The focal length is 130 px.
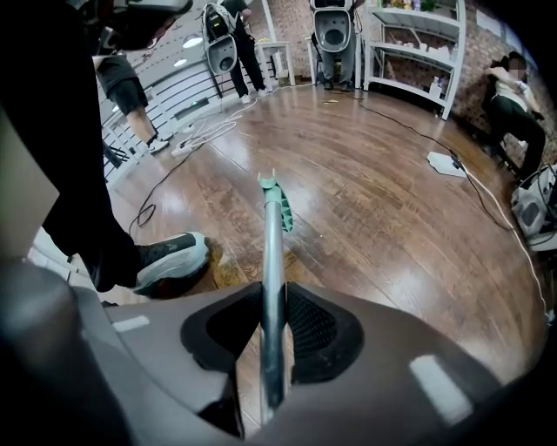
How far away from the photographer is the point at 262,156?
0.454 metres

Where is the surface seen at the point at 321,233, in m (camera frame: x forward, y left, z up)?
(0.258, -0.093, -0.029)

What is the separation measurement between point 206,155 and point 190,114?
2.287 m

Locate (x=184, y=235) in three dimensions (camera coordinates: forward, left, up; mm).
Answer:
(249, 198, -35)

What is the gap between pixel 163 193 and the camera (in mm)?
509

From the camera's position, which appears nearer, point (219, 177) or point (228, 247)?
point (228, 247)

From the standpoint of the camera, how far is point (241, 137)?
0.605 m

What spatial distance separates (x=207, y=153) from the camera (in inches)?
23.58

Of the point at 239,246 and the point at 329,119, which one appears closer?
the point at 239,246

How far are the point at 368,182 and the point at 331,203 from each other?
0.130 m

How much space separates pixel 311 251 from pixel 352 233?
3.71 inches

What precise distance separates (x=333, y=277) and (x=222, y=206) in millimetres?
329

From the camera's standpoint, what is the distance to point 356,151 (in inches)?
14.66

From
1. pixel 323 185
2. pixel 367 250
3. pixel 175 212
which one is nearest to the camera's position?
pixel 367 250

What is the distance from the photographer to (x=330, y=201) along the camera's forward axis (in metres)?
0.293

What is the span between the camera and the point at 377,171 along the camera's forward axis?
31.2cm

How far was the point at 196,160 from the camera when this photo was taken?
1.942 ft

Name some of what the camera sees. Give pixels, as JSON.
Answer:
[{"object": "green cap", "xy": [273, 194]}]
